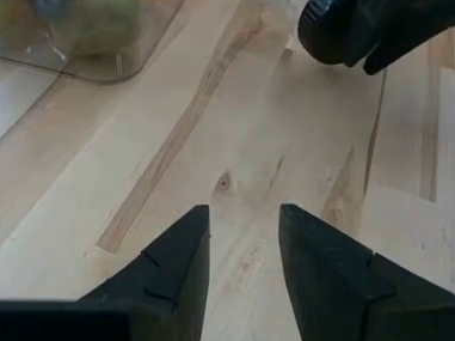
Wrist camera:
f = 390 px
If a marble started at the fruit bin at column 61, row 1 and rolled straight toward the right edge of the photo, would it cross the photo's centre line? Yes
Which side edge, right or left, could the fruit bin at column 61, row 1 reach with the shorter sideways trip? Left
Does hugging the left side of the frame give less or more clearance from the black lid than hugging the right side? More
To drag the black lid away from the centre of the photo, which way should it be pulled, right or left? Right
